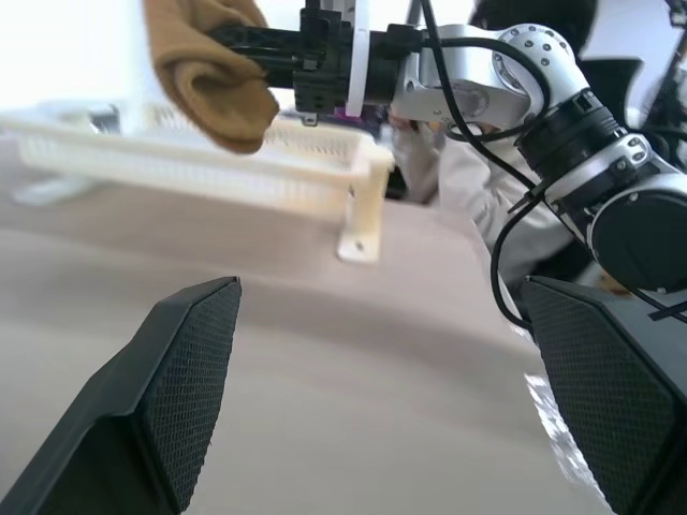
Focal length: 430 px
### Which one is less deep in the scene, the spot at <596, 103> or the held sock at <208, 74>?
held sock at <208, 74>

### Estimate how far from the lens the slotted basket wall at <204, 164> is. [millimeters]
357

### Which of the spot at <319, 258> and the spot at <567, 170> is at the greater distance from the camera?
spot at <319, 258>

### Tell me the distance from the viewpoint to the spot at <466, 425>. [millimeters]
249

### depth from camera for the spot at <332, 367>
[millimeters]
282

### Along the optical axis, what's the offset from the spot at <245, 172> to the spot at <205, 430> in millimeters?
-279

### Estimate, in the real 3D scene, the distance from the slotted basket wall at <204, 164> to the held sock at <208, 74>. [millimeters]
163

